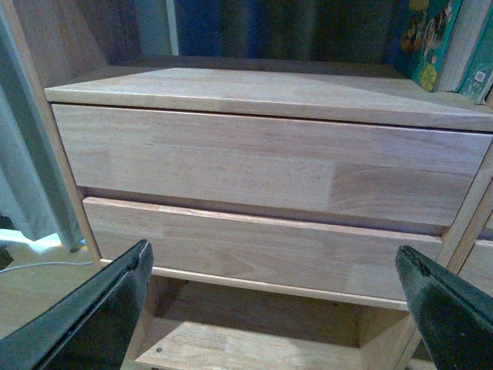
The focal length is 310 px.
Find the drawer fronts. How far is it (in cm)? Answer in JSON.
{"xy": [262, 165], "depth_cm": 39.9}
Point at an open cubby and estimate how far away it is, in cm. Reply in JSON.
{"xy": [246, 332], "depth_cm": 78.8}
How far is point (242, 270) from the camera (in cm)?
50.8
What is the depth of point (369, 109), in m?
0.34
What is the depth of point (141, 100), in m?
0.38
